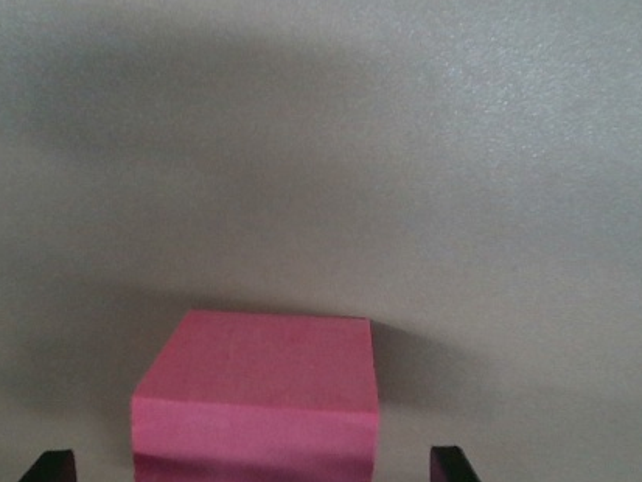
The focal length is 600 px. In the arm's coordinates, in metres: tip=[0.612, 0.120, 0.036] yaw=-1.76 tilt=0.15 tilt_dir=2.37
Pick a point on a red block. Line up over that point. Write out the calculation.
Red block: pixel (255, 461)
Going straight down, the gripper lands at: (254, 456)
Error right in the picture: about 0.002 m
Error up in the picture: about 0.010 m
Picture right, in the arm's axes = (cos(yaw), sin(yaw)) = (cos(-1.76), sin(-1.76)) = (-0.188, -0.982)
Picture up, in the arm's axes = (-sin(yaw), cos(yaw)) = (0.982, -0.188)
Move = error right * picture right + error up * picture up = 0.002 * (-0.188, -0.982) + 0.010 * (0.982, -0.188) = (0.009, -0.004) m
Target = tip + move = (0.612, 0.120) + (0.009, -0.004) = (0.621, 0.116) m
Distance to move = sqrt(0.009^2 + (-0.004)^2) = 0.010 m
Lined up already (within 0.02 m)? 0.010 < 0.02, so yes
